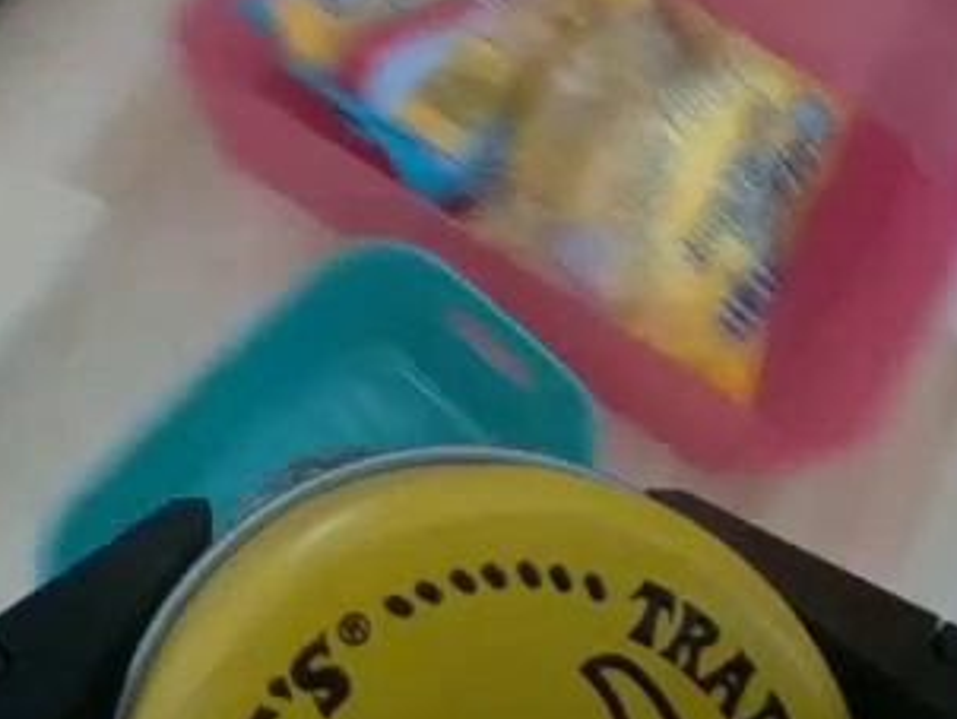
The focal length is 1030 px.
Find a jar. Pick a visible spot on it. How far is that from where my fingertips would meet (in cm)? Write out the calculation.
Where the fingertips would meet: at (441, 544), depth ≈ 11.0 cm
Jar: at (483, 714), depth ≈ 6.2 cm
Forward = object depth − fingertip depth = 6.2 − 11.0 = -4.8 cm
Right of the fingertips ≈ -0.2 cm
Down from the fingertips ≈ 0.2 cm
Distance = √(forward² + right² + down²) = √((-4.8)² + (-0.2)² + 0.2²) = 4.8 cm
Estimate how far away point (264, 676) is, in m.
0.062
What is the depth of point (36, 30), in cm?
41.1
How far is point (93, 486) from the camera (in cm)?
28.6
